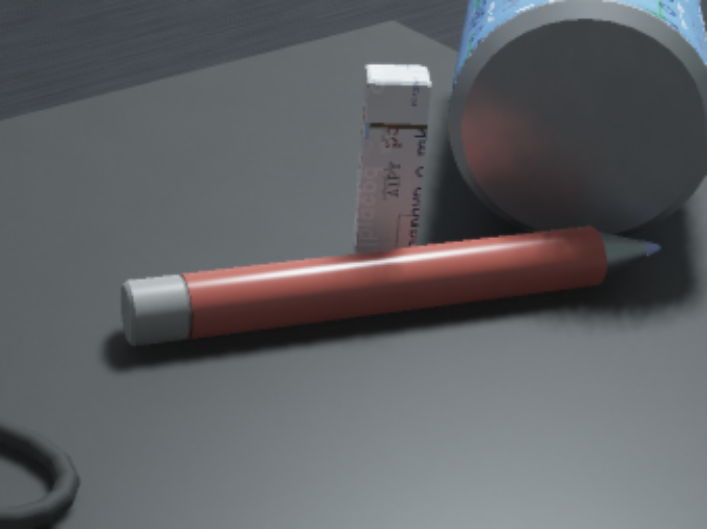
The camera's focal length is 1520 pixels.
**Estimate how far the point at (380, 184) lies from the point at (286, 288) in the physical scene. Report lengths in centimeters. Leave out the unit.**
4.1

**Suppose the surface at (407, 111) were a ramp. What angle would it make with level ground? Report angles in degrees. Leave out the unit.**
90

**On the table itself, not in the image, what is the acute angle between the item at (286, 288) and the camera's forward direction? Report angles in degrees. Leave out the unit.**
69

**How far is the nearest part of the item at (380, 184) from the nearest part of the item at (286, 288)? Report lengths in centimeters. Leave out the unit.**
0.5

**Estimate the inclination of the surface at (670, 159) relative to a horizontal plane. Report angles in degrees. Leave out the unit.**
90

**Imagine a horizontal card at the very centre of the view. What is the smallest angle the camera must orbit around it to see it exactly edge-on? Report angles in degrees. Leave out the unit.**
31

